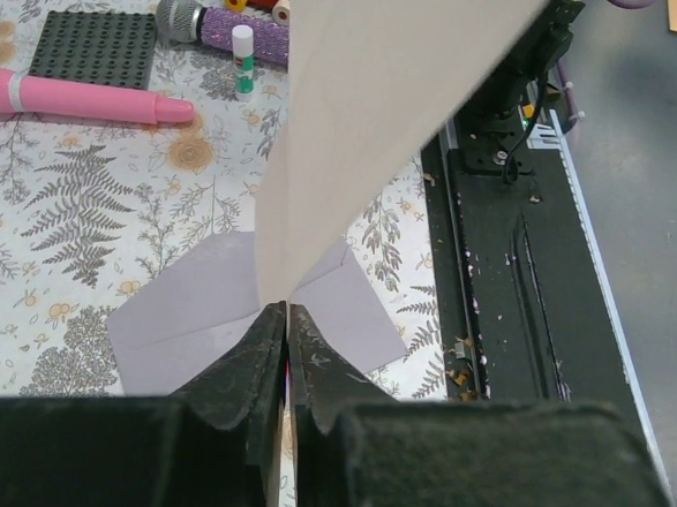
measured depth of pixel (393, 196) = 19 inches
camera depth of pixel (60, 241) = 17 inches
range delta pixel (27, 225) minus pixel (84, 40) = -4 inches
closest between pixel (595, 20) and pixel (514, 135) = pixel (514, 135)
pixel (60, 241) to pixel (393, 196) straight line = 12 inches
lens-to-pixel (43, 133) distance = 19 inches
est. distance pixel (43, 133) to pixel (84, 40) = 5 inches
